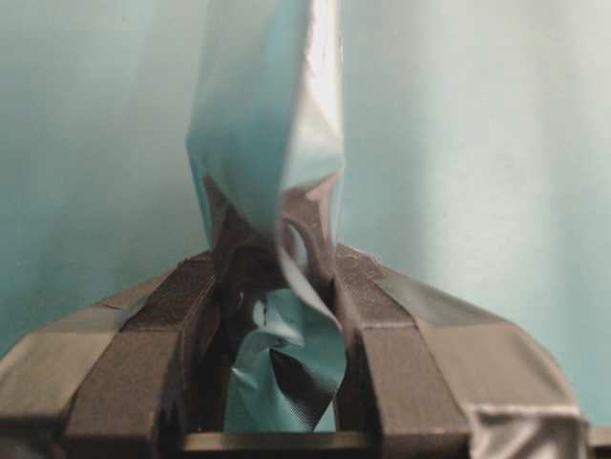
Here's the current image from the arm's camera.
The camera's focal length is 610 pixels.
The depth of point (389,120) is 19.0 cm.
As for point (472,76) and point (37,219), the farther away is point (472,76).
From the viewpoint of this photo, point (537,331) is 16.0 cm away.
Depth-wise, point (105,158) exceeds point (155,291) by 6.4 cm.
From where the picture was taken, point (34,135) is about 17.1 cm away.
